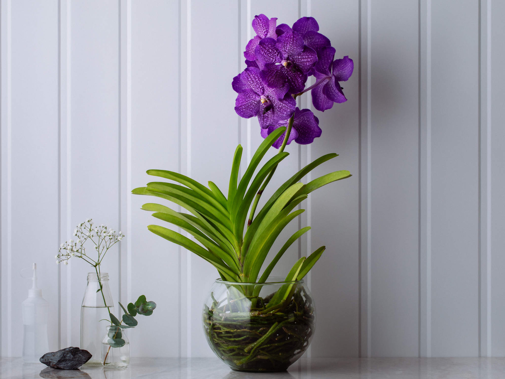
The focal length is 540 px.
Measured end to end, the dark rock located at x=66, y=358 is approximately 3.0 inches.
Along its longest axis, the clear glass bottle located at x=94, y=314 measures 5.7 inches.
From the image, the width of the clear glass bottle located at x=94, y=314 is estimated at 1.8 inches.
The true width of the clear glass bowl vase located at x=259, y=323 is 6.2 inches.
